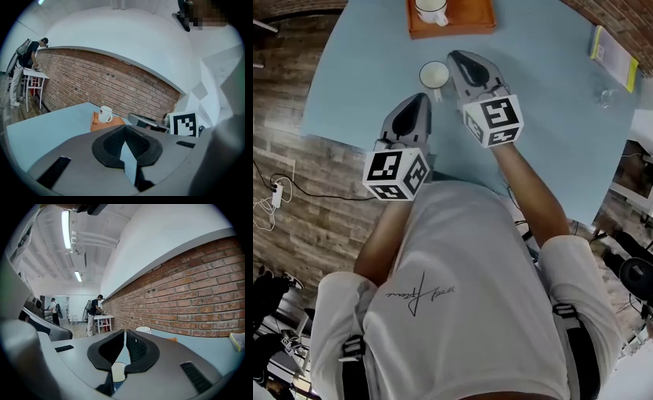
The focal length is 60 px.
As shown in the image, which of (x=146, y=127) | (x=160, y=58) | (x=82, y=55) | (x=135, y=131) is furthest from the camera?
(x=82, y=55)

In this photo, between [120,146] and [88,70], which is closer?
[120,146]

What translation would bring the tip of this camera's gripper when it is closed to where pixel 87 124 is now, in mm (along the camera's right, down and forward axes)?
(-243, 126, 226)

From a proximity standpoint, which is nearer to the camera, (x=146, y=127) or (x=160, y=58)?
(x=146, y=127)

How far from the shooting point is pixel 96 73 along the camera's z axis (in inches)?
26.96

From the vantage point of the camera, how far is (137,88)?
0.697 meters

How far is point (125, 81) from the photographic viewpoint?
69.1 cm

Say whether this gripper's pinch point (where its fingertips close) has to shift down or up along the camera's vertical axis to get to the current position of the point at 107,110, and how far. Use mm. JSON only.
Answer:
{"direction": "down", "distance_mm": 26}

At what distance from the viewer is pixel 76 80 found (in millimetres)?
690

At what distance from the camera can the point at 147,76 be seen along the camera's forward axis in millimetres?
687

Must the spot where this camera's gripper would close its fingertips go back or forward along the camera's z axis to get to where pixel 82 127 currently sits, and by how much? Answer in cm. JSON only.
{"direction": "forward", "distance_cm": 17.5}

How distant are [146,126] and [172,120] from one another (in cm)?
6.5

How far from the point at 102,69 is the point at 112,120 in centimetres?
63.3

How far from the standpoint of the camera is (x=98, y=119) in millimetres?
328

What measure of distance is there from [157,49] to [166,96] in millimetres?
638

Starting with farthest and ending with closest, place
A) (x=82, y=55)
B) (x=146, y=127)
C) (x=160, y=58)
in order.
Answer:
(x=82, y=55)
(x=160, y=58)
(x=146, y=127)

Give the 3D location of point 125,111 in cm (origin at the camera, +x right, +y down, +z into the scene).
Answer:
(3.4, 16.9, 71.1)

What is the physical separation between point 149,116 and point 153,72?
22.05 inches

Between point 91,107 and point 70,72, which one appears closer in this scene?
point 91,107

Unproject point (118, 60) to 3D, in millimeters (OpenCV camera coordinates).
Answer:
(-59, -487, 671)

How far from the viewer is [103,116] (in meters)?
0.316

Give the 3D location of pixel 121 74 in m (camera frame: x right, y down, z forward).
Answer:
(-0.018, -0.289, 0.686)

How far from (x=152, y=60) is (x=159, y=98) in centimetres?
48.1

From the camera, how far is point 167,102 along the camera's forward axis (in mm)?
709

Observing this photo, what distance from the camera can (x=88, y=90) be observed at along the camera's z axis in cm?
69.8

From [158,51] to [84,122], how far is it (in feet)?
3.384

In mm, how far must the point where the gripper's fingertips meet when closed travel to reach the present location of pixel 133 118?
58
